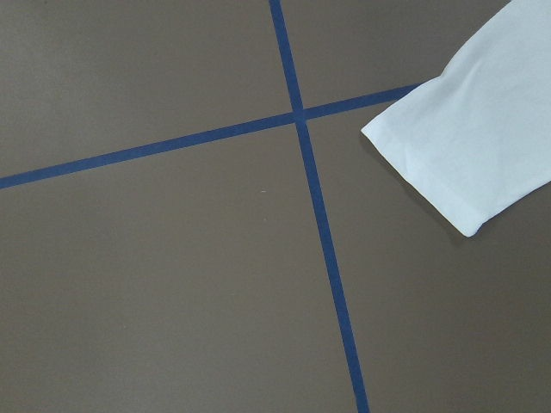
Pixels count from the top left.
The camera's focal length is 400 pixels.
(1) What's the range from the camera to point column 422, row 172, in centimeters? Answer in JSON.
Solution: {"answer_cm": 34.6}
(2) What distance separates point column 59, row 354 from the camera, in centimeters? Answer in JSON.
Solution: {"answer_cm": 36.0}
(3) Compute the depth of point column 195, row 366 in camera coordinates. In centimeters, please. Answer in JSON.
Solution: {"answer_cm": 35.3}
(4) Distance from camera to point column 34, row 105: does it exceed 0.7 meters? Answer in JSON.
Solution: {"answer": false}
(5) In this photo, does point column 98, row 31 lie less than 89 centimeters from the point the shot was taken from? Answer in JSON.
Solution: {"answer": true}
